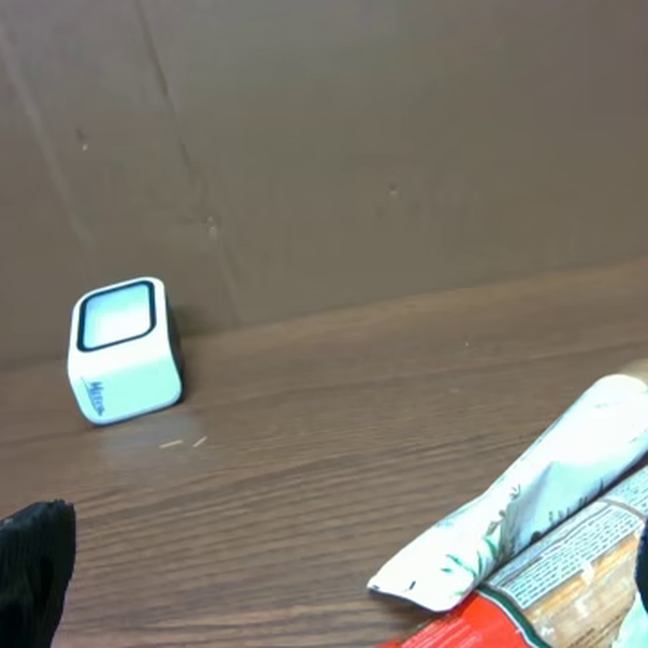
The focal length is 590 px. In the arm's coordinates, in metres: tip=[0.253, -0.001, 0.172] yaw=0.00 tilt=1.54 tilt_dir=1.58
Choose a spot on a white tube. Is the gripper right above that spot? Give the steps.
White tube: at (539, 495)
Spot straight below the gripper: below the image
Gap right in the image ≈ 0.063 m
Gap up in the image ≈ 0.152 m
Image right, in the arm's axes = (cos(yaw), sin(yaw)) = (cos(0.00), sin(0.00)) = (1.000, 0.000)
Image up, in the arm's axes = (-sin(yaw), cos(yaw)) = (0.000, 1.000)
Move = gap right × image right + gap up × image up = 0.063 × (1.000, 0.000) + 0.152 × (0.000, 1.000) = (0.063, 0.152) m
New position = tip + move = (0.253, -0.001) + (0.063, 0.152) = (0.316, 0.151) m
Distance to move = √(0.063² + 0.152²) = 0.165 m
Lined up (within 0.02 m)? 0.165 ≥ 0.02, so no
